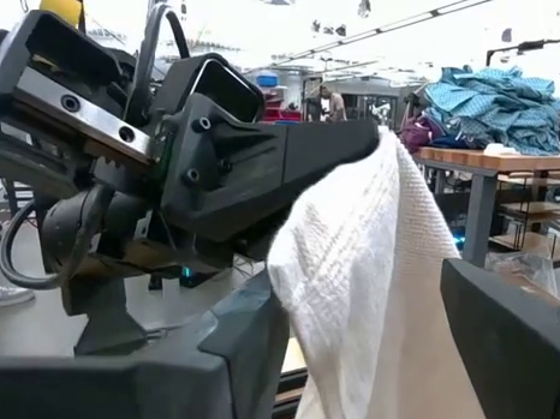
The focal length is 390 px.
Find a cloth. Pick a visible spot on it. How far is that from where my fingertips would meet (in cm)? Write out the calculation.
Where the fingertips would meet: pixel (364, 280), depth ≈ 10.9 cm
Cloth: pixel (494, 106), depth ≈ 153.0 cm
Ahead = object depth - fingertip depth = 153.0 - 10.9 = 142.1 cm
Right of the fingertips ≈ 65.3 cm
Down from the fingertips ≈ -44.5 cm
Distance = √(ahead² + right² + down²) = √(142.1² + 65.3² + (-44.5)²) = 162.6 cm
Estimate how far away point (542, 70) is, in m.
3.359
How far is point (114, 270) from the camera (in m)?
0.215
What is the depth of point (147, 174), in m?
0.154
